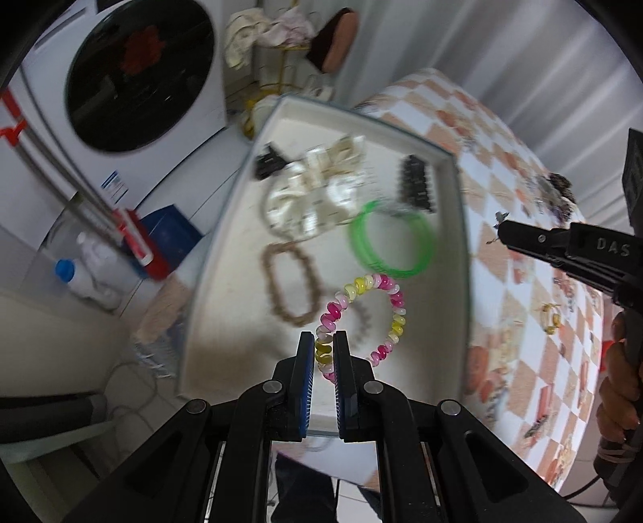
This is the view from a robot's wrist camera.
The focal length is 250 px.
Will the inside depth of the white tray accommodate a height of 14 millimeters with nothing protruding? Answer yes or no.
Yes.

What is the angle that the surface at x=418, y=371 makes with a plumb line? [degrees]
89 degrees.

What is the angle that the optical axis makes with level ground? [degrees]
67 degrees.

